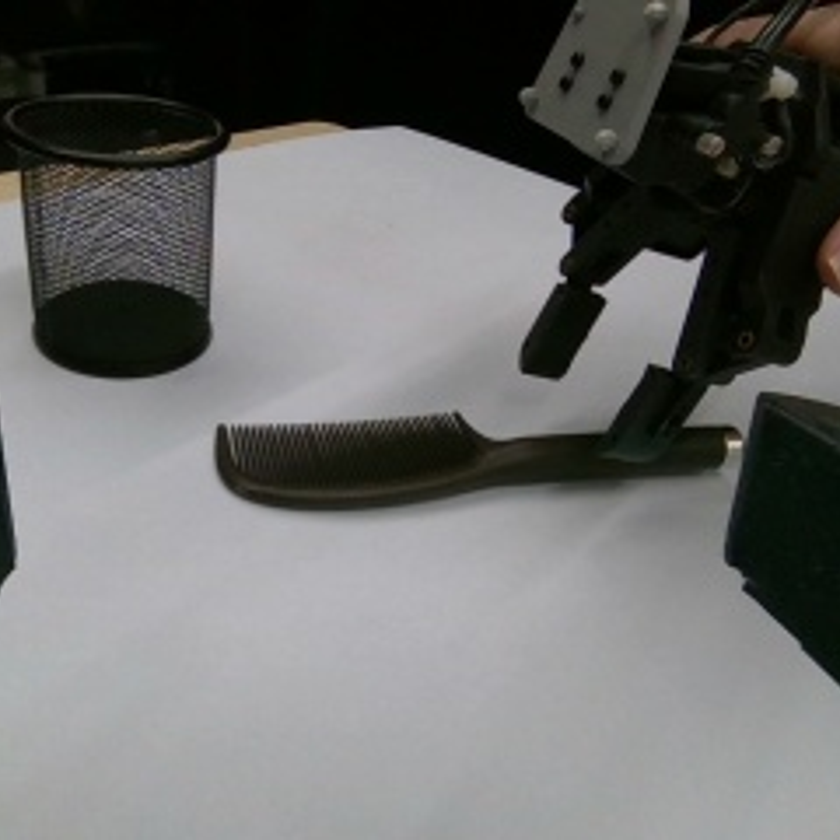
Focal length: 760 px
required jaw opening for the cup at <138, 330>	7.5 centimeters
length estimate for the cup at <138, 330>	12.5 centimeters
